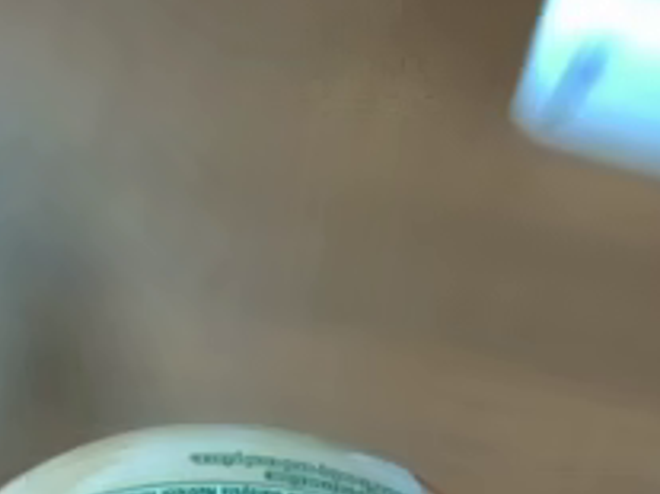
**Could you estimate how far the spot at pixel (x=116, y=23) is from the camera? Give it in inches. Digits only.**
15.3

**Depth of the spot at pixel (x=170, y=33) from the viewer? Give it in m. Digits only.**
0.386

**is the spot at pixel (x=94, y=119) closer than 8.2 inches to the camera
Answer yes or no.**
No

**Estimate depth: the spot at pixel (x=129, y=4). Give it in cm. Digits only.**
39.0

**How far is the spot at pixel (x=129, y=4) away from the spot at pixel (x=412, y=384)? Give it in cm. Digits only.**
17.8

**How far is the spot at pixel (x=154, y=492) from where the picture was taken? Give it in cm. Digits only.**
8.6

